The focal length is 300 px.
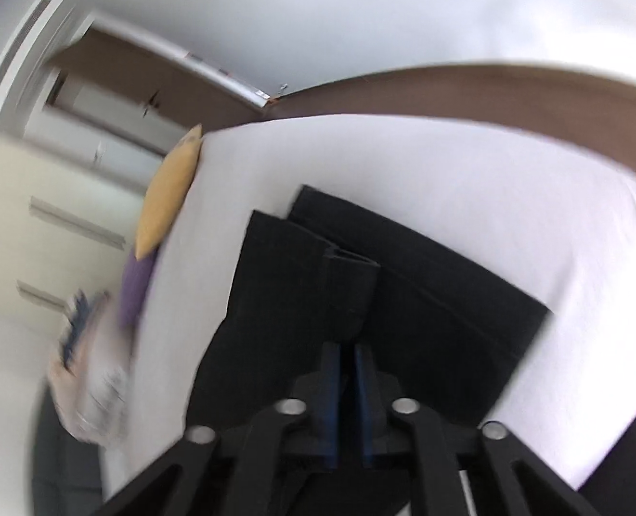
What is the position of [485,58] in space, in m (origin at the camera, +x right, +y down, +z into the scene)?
(0.562, -0.715, 0.749)

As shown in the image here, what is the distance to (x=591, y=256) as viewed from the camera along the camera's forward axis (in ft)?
0.297

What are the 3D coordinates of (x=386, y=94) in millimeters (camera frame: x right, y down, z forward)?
(300, -763, 1208)

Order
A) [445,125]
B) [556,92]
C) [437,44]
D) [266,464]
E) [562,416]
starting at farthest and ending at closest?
1. [437,44]
2. [556,92]
3. [445,125]
4. [562,416]
5. [266,464]

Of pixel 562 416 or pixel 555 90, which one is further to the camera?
pixel 555 90

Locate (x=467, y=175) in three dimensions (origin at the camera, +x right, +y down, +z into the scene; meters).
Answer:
(0.081, -0.047, 0.146)

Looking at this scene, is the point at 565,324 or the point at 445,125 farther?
the point at 445,125

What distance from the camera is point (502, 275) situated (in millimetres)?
116

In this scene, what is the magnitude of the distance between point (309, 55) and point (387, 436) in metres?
1.749

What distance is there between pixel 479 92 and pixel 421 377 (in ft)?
3.512

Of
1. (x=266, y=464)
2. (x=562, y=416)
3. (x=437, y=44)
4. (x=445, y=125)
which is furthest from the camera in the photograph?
(x=437, y=44)

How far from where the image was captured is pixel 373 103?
1260mm

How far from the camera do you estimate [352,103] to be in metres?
1.399

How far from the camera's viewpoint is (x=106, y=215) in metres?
2.241

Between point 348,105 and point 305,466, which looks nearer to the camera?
point 305,466

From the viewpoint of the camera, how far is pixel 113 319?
109.1 cm

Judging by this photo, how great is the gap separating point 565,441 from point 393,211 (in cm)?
15.9

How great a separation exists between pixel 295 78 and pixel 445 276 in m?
2.043

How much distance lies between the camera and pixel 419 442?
0.195ft

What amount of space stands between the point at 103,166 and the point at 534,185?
3.219 m

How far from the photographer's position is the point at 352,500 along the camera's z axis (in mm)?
116

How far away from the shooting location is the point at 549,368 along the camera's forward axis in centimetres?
8.9

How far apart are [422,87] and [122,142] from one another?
2.768 m
